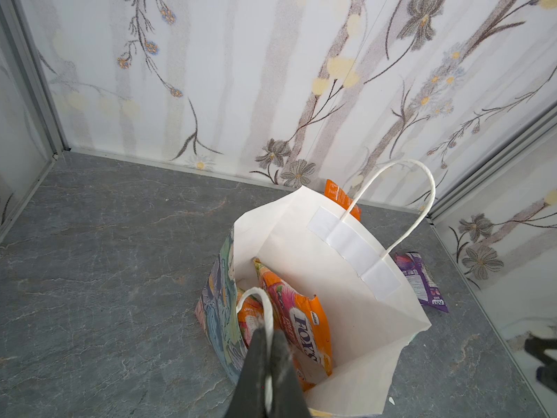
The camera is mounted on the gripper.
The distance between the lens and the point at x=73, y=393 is 29 centimetres.
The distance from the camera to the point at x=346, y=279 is 29 centimetres.
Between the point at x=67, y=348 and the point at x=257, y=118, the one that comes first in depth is the point at x=67, y=348.
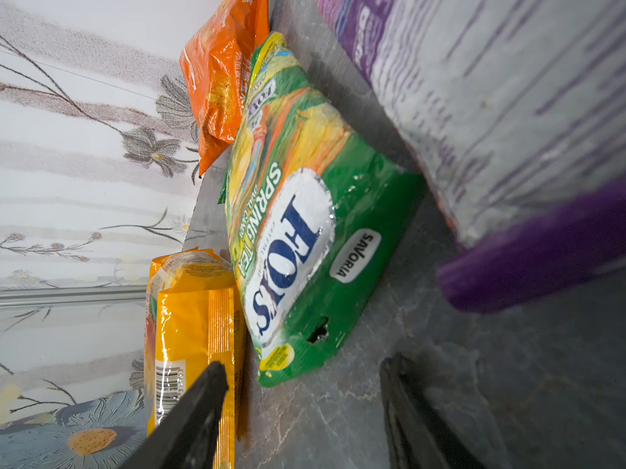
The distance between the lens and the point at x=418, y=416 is 8 centimetres.
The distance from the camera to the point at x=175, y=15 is 28 centimetres.
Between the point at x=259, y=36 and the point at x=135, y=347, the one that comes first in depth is the point at x=259, y=36.
